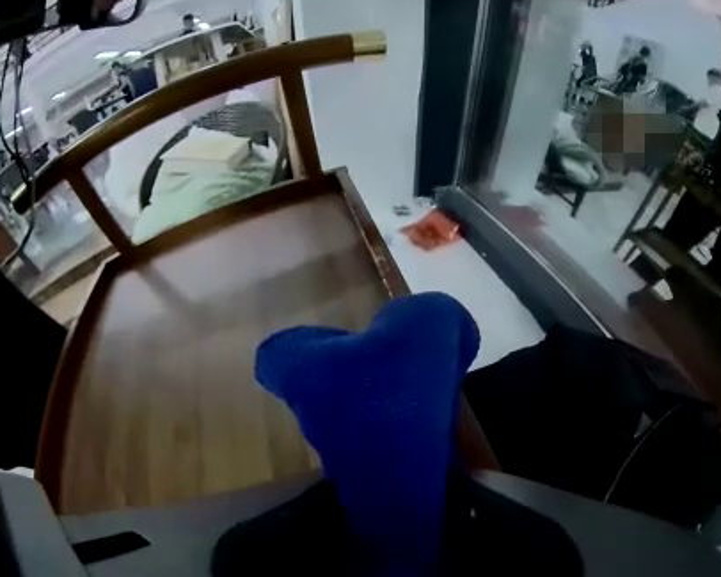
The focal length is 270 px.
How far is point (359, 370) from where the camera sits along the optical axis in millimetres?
86

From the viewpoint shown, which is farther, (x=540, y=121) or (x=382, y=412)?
(x=540, y=121)

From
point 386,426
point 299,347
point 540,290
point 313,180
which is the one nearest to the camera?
point 386,426

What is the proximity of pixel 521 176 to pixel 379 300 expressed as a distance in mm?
917

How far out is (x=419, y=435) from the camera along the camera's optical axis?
2.81 inches

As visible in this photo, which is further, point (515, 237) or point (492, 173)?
point (492, 173)

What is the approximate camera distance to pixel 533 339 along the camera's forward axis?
41.7 centimetres

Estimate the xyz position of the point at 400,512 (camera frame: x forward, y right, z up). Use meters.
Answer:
(0.063, 0.010, -0.067)

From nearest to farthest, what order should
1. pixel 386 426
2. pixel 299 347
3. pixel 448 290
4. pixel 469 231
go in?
pixel 386 426 < pixel 299 347 < pixel 448 290 < pixel 469 231

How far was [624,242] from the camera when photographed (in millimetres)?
586

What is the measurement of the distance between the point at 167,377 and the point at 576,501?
0.216m

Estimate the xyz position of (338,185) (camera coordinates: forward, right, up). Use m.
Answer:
(0.269, -0.023, 0.103)

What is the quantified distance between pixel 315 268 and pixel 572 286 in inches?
20.27

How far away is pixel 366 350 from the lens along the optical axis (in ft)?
0.295

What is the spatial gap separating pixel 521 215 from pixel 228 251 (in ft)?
2.425

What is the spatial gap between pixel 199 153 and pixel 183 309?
28.48 inches

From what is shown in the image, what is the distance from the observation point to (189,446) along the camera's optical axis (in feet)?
0.405

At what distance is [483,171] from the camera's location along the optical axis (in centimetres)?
73.6

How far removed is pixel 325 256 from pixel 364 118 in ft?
1.724

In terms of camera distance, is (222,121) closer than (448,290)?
No

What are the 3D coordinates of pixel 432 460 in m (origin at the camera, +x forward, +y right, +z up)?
(0.068, 0.021, -0.051)

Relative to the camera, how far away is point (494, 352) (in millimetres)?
415

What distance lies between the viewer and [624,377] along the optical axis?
19.4 centimetres
